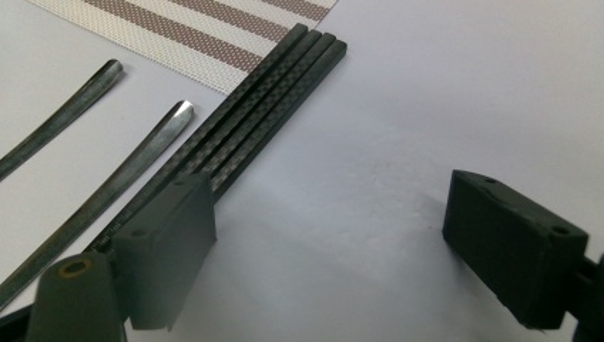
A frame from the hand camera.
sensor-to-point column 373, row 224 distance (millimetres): 103
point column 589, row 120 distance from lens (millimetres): 121
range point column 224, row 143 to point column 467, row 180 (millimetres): 82
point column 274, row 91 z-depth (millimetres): 125
